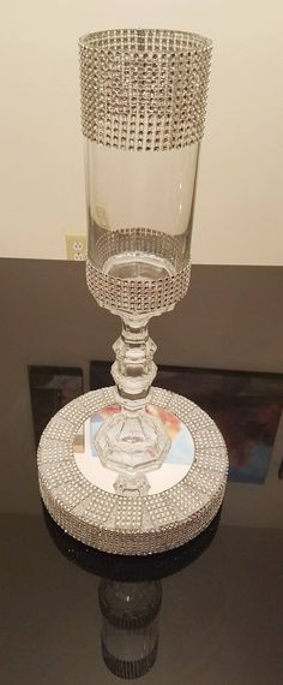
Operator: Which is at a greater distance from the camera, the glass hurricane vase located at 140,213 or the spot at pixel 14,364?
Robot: The spot at pixel 14,364 is deeper.
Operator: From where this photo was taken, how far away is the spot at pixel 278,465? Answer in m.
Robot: 0.562 m, roughly.
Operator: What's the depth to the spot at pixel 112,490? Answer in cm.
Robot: Roughly 52.9 cm from the viewpoint.
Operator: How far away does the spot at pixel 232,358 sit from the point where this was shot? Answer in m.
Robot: Maybe 0.638 m.
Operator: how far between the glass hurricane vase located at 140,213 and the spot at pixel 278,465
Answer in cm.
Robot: That's roughly 17.3 cm.
